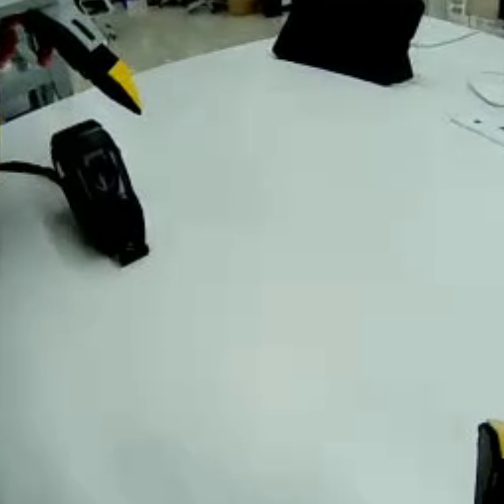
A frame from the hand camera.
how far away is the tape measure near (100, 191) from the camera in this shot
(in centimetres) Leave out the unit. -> 28.4
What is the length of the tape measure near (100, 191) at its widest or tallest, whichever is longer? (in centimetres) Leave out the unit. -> 10.9
